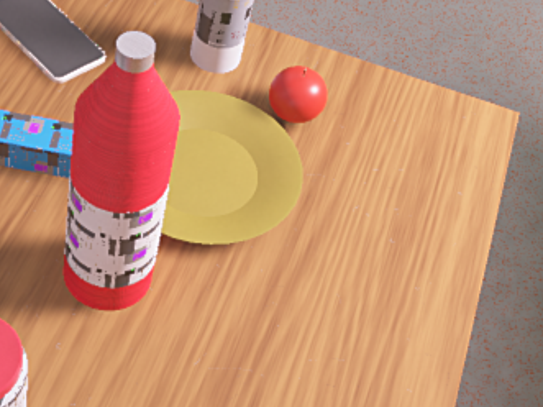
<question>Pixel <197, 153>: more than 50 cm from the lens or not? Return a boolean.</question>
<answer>true</answer>
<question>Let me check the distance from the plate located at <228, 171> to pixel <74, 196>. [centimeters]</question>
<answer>27.0 cm</answer>
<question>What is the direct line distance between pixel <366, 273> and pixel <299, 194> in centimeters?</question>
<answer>10.7 cm</answer>
